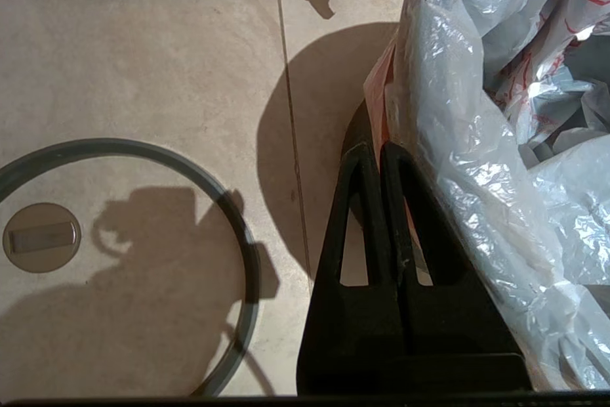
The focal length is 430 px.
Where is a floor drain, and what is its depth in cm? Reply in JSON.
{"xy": [41, 235], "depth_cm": 35.5}
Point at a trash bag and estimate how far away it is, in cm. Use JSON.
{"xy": [561, 86], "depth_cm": 33.7}
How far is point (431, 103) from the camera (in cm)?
12.3
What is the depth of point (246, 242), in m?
0.388
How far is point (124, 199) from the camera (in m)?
0.371
